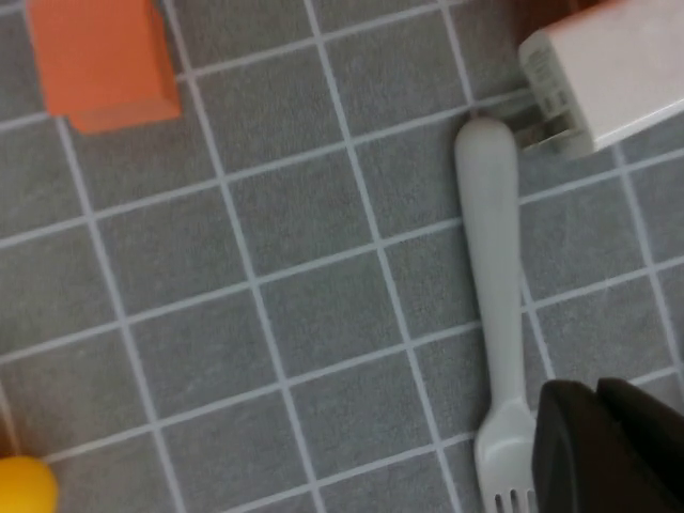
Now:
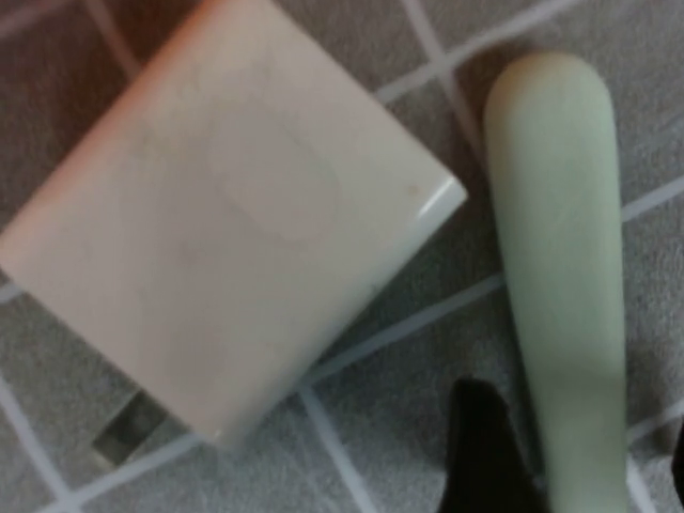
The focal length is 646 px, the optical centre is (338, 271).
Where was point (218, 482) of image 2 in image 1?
[546, 241]
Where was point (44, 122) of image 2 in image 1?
[501, 34]
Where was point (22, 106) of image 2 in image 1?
[493, 24]
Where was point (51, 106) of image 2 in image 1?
[507, 26]
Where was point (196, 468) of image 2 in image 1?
[535, 231]
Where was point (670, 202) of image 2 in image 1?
out of view
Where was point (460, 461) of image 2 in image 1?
on the gripper
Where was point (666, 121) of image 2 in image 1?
out of view
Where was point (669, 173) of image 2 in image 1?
out of view
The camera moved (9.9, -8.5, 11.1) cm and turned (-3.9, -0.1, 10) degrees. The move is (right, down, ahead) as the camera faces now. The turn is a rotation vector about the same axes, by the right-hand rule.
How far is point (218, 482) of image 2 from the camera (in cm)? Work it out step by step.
Match in image 1: (546, 241)
Lens distortion: small
With the camera's turn undone = (546, 241) rotated by (3.9, 0.1, -10) degrees = (536, 161)
Disparity in y = 161 - 482 = -321 px
Pixels from centre = 161 - 271 = -110 px
Depth = (focal length * move down - pixels from centre * move ahead) / disparity = (646 * (-8.5) - (-110) * 11.1) / (-321) = (-5491 - (-1221)) / (-321) = -4270 / (-321) = 13.3 cm
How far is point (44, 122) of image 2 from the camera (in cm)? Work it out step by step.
Match in image 1: (501, 34)
Lens distortion: small
With the camera's turn undone = (501, 34) rotated by (3.9, 0.1, -10) degrees = (458, -43)
Disparity in x = 458 - 44 = 414 px
Pixels from centre = 458 - 338 = 120 px
Depth = (focal length * move right - pixels from centre * move ahead) / disparity = (646 * 9.9 - 120 * 11.1) / 414 = (6395.4 - 1332) / 414 = 5063.4 / 414 = 12.2 cm
